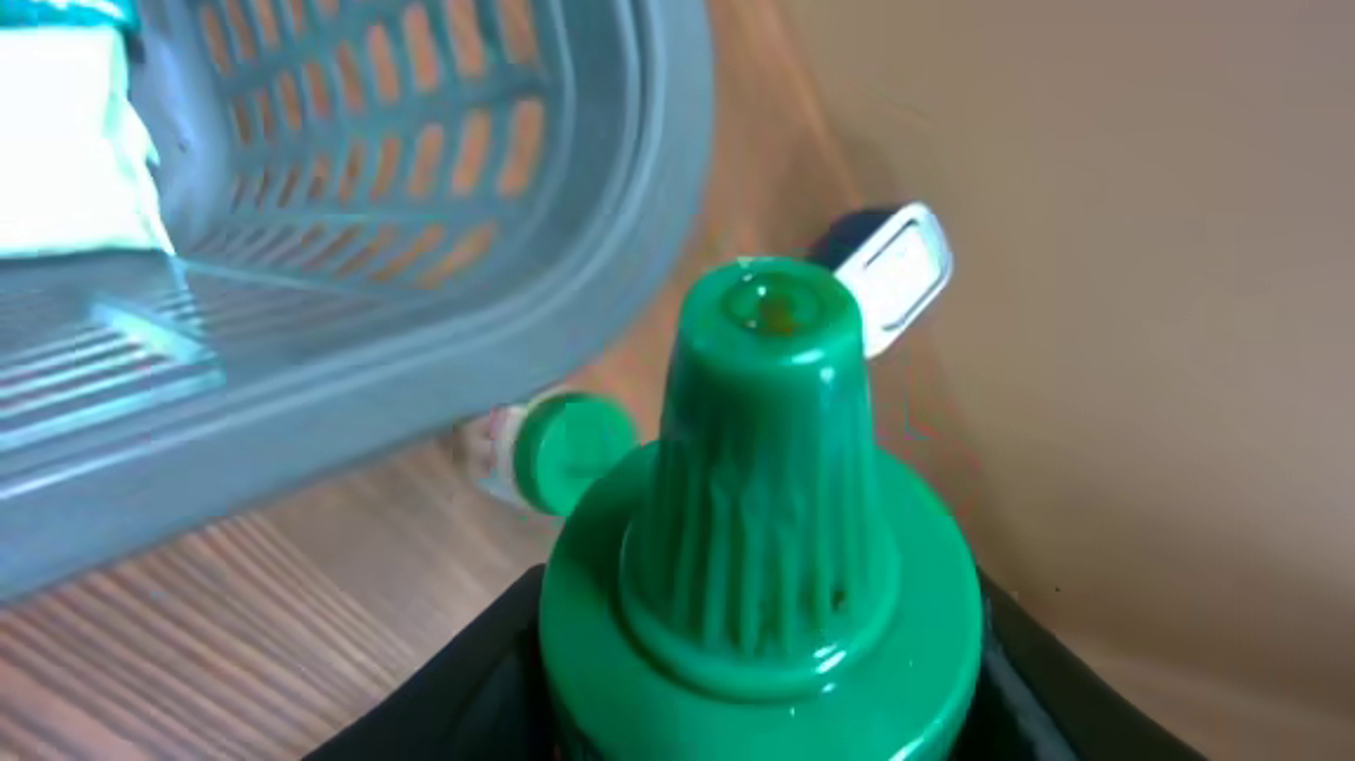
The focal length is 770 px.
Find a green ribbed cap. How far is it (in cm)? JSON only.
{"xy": [762, 609], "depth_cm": 6.8}
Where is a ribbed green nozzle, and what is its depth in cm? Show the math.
Pixel: (762, 545)
Edges: (759, 262), (759, 696)
Size in the image = 696 - 262 = 434 px
True size ~ 3.9 cm
Distance = focal length * true size / size in the image = 770 * 3.9 / 434 = 6.9 cm
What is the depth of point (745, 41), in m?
0.60
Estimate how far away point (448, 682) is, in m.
0.06
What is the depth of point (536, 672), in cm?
7.0
